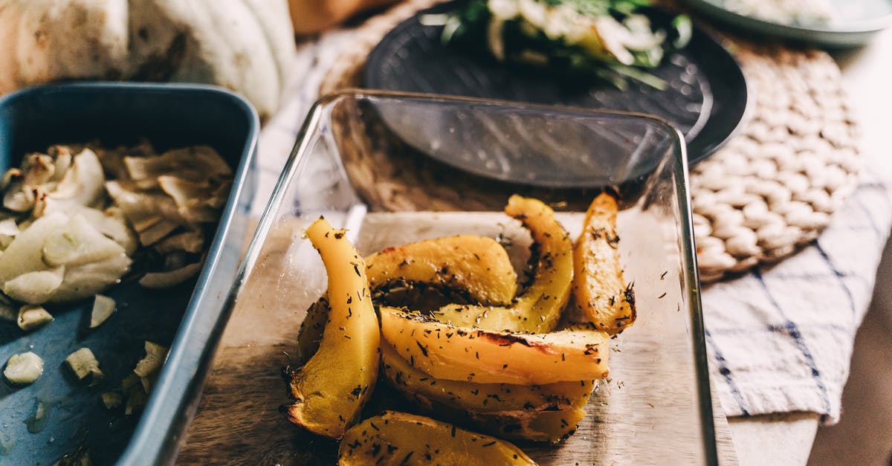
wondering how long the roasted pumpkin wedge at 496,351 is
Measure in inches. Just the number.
3.7
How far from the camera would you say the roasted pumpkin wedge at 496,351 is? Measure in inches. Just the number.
13.3
